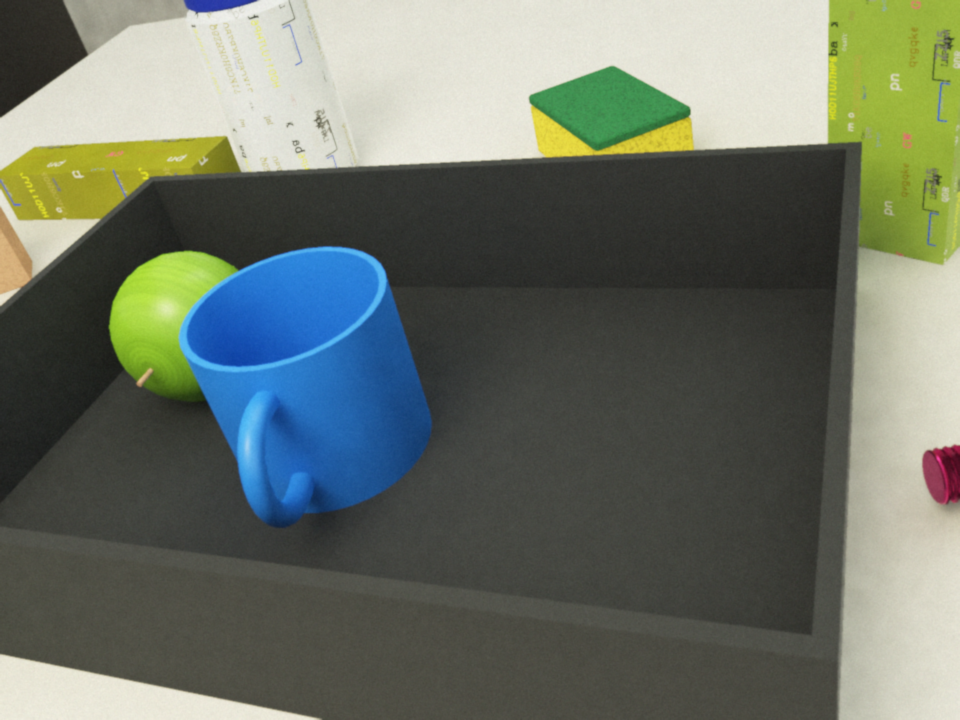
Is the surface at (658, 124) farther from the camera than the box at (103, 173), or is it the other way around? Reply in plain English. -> Of the surface at (658, 124) and the box at (103, 173), the one with the larger depth is the box at (103, 173).
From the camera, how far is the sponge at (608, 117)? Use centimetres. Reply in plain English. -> Looking through the camera, the sponge at (608, 117) is about 56 cm away.
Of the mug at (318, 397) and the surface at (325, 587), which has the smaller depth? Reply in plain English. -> Comparing the mug at (318, 397) and the surface at (325, 587), the smaller distance from the camera belongs to the surface at (325, 587).
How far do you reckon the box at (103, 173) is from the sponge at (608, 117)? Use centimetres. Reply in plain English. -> The straight-line distance between the box at (103, 173) and the sponge at (608, 117) is 36 cm.
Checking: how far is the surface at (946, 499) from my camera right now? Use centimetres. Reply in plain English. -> The surface at (946, 499) appears at a camera distance of 32 cm.
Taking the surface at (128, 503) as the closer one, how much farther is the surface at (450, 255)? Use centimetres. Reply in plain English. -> Seen from the camera, the surface at (450, 255) lies further off than the surface at (128, 503) by about 7 cm.
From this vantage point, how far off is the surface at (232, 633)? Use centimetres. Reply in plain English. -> From the viewpoint of this photo, the surface at (232, 633) is 30 cm away.
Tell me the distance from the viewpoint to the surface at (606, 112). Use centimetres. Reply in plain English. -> The camera is separated from the surface at (606, 112) by 57 cm.
